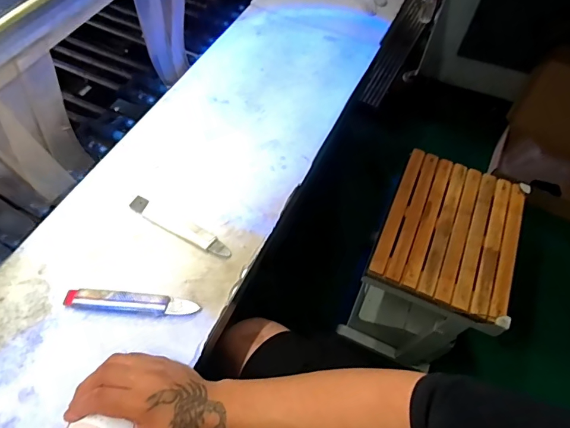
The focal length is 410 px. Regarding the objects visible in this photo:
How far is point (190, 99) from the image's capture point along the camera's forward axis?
731 millimetres

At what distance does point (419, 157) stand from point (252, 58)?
1.545 feet

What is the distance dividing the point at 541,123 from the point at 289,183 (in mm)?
1400

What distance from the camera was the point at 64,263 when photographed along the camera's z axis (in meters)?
0.554

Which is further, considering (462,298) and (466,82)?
(466,82)

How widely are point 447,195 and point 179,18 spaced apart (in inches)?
26.76

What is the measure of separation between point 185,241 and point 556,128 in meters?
1.578

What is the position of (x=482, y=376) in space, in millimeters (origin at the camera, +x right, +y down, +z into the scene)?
(630, 518, 1304)

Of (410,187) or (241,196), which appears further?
(410,187)

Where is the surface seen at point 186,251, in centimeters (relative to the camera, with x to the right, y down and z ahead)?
(-13.6, 5.1, 56.6)

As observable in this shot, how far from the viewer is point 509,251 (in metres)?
0.864

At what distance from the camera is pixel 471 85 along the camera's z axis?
1.687 m

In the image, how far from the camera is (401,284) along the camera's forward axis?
0.830 metres

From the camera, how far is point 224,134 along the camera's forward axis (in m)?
0.689

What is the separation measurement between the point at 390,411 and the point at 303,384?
0.093 meters

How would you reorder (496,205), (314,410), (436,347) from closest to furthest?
(314,410), (496,205), (436,347)

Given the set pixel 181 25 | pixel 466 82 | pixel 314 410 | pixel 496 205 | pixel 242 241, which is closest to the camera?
pixel 314 410

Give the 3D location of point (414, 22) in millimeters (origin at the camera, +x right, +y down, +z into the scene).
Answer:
(637, -937, 2008)

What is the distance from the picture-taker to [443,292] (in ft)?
2.684

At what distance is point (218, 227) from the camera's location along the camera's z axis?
0.586 m

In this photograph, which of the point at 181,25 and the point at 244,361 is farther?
the point at 181,25

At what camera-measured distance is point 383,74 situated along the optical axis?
1836mm

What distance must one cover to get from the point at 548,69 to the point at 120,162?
1519 millimetres
